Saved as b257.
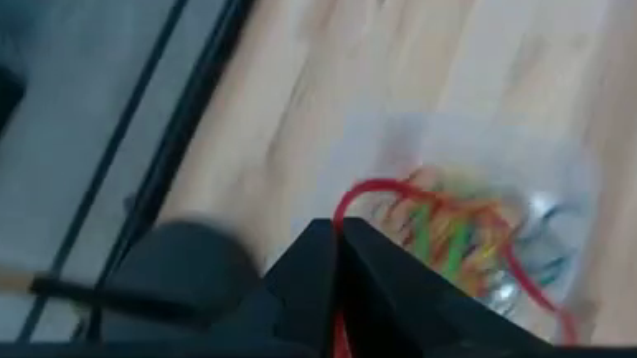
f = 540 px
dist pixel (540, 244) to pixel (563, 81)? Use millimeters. 108
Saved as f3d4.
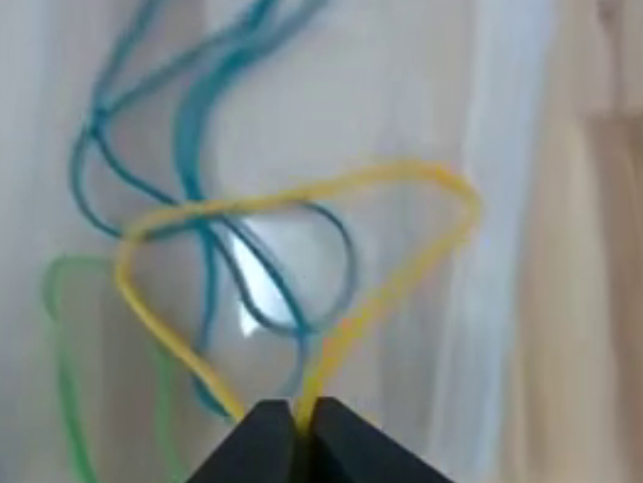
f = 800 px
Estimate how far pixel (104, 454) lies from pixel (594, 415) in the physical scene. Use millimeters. 123
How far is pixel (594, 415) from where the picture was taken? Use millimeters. 191
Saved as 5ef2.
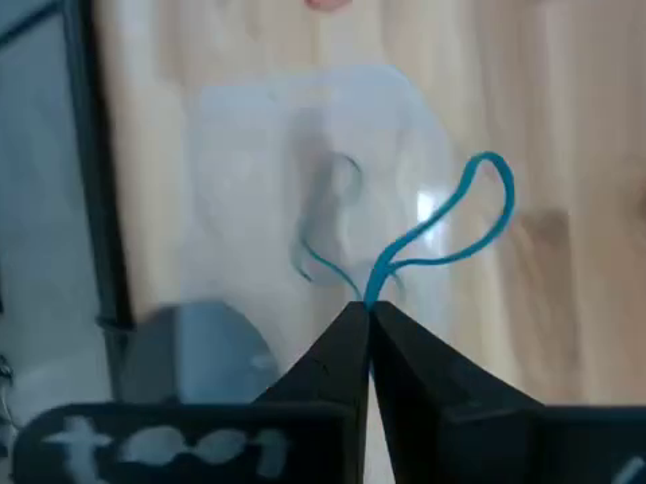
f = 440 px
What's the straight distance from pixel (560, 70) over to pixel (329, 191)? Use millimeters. 146
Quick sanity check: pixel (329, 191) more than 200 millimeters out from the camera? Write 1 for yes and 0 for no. 1
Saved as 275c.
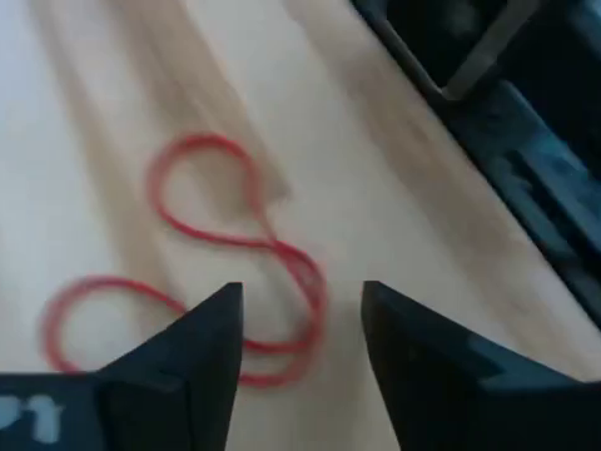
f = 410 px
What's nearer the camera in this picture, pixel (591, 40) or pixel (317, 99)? pixel (591, 40)
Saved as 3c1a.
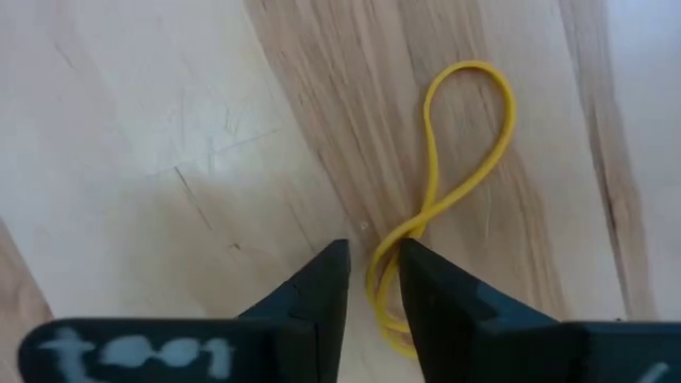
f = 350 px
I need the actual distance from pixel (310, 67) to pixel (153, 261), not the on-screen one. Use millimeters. 70
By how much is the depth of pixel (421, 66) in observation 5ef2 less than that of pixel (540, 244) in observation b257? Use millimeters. 69
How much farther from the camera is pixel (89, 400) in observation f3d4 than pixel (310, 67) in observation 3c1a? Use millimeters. 116
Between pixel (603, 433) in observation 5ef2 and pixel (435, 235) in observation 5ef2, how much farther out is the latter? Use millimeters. 218
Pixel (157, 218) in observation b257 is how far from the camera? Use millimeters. 490
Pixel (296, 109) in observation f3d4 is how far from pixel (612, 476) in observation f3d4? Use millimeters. 116
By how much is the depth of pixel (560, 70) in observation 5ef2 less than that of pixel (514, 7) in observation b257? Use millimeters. 168
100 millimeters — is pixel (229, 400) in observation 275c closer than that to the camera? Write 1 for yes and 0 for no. 1
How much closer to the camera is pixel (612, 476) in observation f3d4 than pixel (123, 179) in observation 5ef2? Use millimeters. 205
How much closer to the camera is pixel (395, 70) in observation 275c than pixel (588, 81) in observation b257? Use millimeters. 197
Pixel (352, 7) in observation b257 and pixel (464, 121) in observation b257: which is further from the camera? pixel (352, 7) in observation b257
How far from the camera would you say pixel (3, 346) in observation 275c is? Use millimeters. 104
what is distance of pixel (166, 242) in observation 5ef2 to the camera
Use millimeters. 371
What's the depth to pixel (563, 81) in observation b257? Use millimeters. 345
